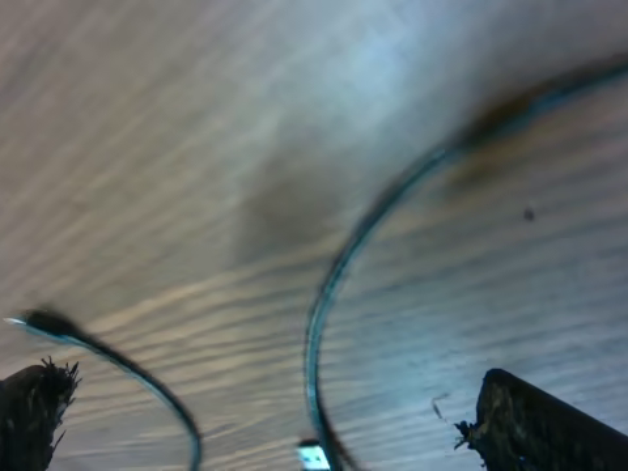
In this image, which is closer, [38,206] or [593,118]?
[593,118]

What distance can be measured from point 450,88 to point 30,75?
0.17 metres

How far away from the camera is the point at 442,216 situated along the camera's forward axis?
0.474 ft

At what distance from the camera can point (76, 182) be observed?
18.0cm

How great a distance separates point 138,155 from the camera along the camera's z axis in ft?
0.55

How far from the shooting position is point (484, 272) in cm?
14.7

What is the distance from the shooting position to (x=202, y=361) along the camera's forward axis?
195 mm

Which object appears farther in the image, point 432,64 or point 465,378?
point 465,378

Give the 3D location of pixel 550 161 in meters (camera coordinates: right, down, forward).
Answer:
(0.069, -0.022, 0.131)

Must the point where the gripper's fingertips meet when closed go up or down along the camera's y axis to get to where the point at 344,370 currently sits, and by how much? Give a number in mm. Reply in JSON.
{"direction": "down", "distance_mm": 21}

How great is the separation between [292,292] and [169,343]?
0.236 ft

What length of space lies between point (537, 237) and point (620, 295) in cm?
3.0

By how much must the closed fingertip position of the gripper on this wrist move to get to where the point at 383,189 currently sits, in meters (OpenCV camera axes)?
(0.033, -0.050, 0.052)

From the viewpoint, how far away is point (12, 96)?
17.4cm

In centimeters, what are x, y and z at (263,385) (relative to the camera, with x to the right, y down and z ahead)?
(-2.3, 6.7, 18.9)

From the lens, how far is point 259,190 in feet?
0.52

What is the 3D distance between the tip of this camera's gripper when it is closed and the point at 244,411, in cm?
11.7

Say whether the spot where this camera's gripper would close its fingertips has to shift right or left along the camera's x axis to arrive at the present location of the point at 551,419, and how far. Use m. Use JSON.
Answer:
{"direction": "right", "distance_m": 0.050}

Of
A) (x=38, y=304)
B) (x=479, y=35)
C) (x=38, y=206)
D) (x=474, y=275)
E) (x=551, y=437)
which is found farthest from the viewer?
(x=38, y=304)

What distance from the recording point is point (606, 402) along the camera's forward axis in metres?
0.15

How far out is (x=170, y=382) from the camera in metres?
0.20

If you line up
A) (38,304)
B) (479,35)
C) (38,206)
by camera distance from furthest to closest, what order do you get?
(38,304)
(38,206)
(479,35)

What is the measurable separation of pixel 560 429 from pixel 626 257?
8.4 cm

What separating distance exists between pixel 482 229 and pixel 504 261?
0.042 feet

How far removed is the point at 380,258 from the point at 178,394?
0.13m

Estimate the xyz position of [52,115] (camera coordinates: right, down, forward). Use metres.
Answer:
(-0.112, -0.052, 0.172)

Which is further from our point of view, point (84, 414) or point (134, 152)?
point (84, 414)
